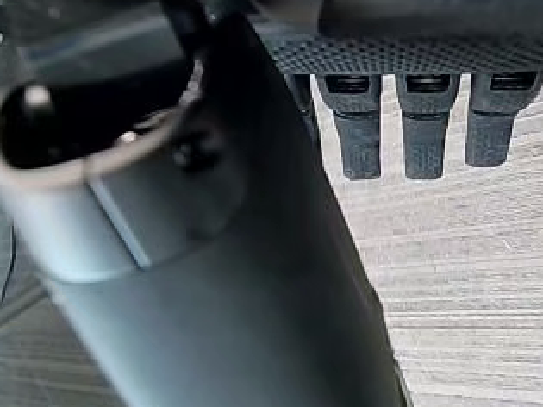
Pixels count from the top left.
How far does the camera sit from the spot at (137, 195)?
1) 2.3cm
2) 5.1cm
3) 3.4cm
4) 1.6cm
2) 5.1cm
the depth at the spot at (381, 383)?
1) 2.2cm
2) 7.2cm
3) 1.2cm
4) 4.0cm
2) 7.2cm
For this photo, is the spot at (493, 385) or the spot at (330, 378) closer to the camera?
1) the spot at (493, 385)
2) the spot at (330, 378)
2) the spot at (330, 378)
